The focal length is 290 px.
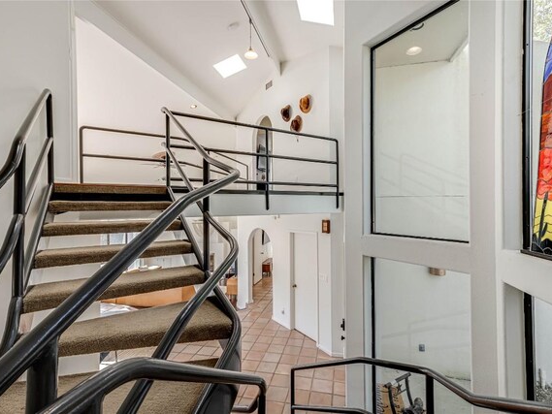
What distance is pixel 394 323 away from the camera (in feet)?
9.21

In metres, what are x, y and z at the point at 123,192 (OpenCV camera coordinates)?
(-1.29, -0.12, 2.46)

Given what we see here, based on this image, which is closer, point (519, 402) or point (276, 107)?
point (519, 402)

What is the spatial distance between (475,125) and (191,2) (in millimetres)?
3666

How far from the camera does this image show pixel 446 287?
8.14ft

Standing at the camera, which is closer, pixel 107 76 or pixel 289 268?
pixel 107 76

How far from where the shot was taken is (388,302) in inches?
110

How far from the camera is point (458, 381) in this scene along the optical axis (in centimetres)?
229

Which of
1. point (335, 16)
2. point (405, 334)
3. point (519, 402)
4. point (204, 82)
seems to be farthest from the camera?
point (204, 82)

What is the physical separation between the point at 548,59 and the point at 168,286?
222 centimetres

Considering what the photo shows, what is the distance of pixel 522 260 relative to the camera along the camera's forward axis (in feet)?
4.92

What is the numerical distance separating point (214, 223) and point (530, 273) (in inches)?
63.6

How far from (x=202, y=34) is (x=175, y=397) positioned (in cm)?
475

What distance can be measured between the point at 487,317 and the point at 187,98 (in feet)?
19.6

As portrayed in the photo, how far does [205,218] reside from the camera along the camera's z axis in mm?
1626

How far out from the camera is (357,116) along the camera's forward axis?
285 cm

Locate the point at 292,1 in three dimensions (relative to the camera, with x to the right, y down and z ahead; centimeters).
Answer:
(24, -297, 421)

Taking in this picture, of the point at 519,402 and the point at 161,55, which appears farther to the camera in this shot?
the point at 161,55

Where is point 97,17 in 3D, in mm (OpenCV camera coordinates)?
(-2058, -2180, 3347)

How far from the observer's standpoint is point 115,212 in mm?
2335

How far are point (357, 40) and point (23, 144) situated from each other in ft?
9.30

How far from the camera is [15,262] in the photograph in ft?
4.31

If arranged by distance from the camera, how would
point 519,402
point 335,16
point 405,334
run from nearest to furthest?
point 519,402 < point 405,334 < point 335,16
